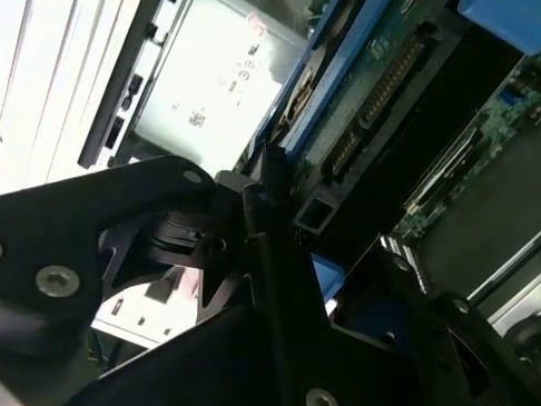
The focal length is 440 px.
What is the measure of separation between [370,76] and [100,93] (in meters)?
0.238

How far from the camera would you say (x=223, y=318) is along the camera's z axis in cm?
7.9

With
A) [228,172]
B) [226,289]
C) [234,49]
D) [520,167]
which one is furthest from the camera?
[520,167]

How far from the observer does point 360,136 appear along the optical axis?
106 mm

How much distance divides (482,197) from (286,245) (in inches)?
16.48

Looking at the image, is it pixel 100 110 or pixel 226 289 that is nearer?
pixel 226 289

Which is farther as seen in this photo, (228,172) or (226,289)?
(228,172)

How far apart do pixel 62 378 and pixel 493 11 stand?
99mm

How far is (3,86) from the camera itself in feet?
1.567

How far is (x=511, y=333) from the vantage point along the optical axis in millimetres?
621

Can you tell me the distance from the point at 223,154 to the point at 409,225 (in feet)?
0.920

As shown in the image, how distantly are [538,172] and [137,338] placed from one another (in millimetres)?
570

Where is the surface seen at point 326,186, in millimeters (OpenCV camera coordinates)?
(14, -4, 112)

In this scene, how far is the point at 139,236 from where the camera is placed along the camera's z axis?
0.331ft

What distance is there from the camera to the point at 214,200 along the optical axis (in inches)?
4.46

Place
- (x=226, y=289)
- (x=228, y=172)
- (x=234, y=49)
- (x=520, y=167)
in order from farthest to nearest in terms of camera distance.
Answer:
(x=520, y=167)
(x=234, y=49)
(x=228, y=172)
(x=226, y=289)

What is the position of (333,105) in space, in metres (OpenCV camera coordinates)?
(0.018, -0.028, 0.128)

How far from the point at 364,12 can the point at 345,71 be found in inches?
0.69

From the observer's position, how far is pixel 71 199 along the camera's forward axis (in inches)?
3.32

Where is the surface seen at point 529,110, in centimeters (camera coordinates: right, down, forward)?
(26.2, -9.4, 44.0)

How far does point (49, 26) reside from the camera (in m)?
0.445

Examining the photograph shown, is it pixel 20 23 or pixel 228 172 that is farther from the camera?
pixel 20 23

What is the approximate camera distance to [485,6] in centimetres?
8.4
